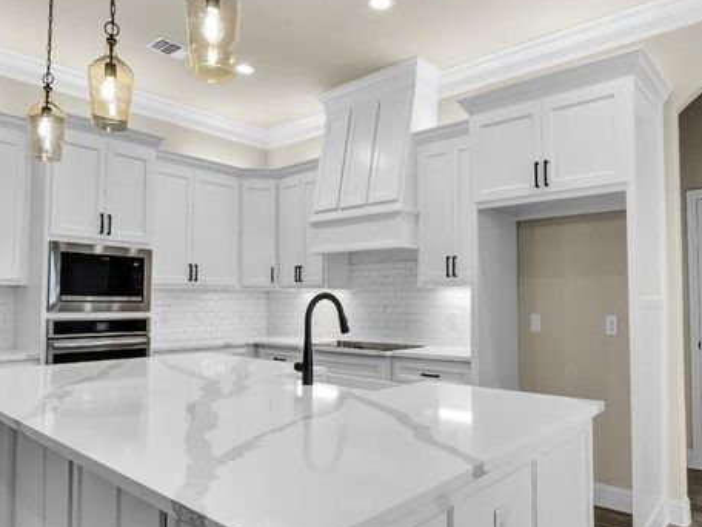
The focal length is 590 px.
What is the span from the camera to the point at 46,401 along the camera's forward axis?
1945 millimetres

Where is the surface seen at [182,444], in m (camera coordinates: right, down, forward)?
(-0.40, 0.43, 1.41)

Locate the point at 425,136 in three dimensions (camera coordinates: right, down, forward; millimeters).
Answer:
(553, -934, 4343)

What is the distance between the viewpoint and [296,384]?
230cm

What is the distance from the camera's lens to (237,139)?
6.08 metres

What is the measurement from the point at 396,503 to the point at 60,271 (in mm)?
3700

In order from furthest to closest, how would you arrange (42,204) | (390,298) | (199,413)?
(390,298), (42,204), (199,413)

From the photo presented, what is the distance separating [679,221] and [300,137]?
3658 mm

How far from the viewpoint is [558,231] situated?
401cm

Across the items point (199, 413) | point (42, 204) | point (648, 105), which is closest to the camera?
point (199, 413)

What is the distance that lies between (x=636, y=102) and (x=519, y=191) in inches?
30.1

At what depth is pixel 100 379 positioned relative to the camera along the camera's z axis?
7.99ft

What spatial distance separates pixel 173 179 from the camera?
5.11 meters

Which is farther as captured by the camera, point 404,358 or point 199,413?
point 404,358

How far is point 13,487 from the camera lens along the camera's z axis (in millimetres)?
2706

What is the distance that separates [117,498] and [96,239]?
112 inches

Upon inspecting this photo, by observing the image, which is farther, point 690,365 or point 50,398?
point 690,365

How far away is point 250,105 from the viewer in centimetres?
556

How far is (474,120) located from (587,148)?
75 centimetres

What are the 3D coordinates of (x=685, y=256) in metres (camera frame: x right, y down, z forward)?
(2.64, -0.05, 4.58)

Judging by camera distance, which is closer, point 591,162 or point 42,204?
point 591,162

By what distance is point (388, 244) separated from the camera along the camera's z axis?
173 inches

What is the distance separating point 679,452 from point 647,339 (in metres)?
0.85
